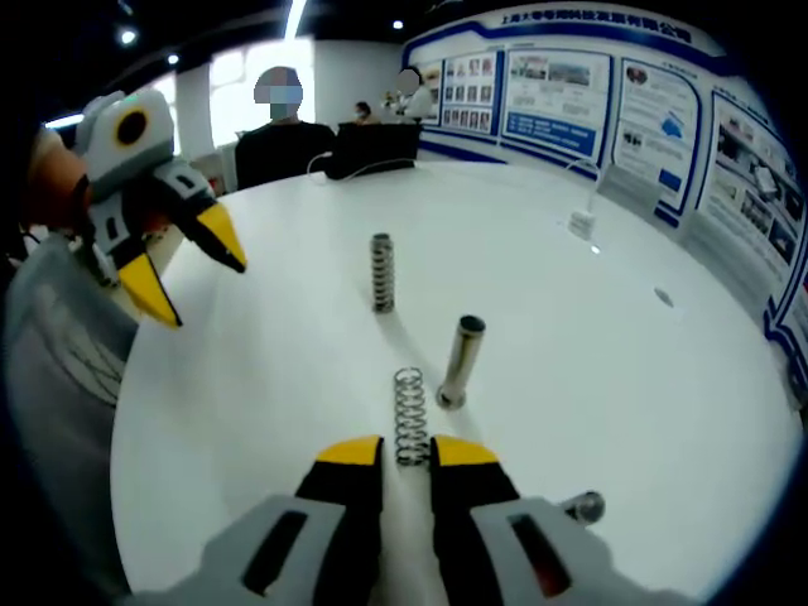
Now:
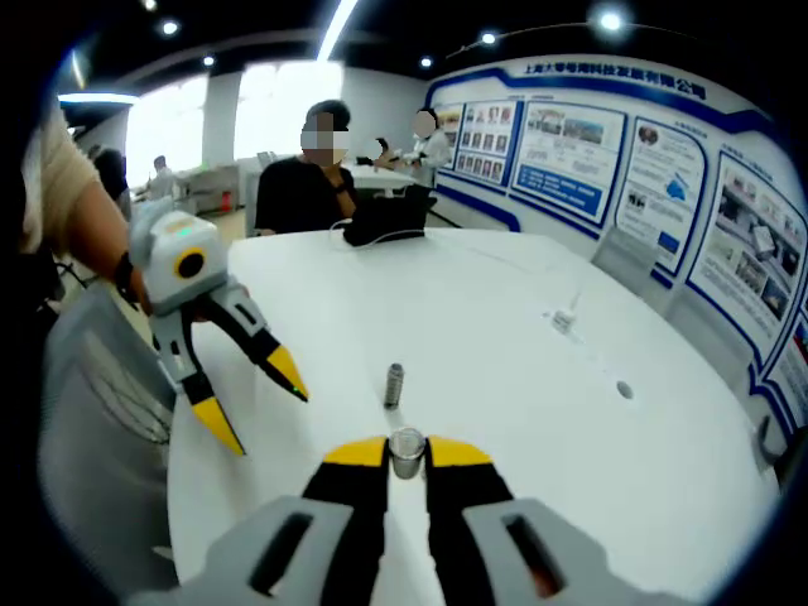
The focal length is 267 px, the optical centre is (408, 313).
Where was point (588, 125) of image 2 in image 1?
[574, 68]
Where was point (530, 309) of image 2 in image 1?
[541, 219]
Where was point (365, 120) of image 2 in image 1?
[343, 90]
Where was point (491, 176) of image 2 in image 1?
[479, 126]
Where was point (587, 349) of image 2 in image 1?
[612, 256]
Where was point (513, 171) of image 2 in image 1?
[501, 119]
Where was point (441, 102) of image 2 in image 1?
[419, 62]
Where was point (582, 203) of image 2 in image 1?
[577, 145]
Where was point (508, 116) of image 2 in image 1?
[489, 67]
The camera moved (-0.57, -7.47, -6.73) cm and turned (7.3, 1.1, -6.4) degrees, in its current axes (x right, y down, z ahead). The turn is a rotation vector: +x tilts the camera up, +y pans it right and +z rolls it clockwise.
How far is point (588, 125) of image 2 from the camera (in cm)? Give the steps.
In image 1: (574, 68)
Lens distortion: too large to triangulate
Estimated depth ~ 142.6 cm
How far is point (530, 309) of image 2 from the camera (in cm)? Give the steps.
In image 1: (541, 219)
Lens distortion: too large to triangulate
Estimated depth ~ 47.1 cm
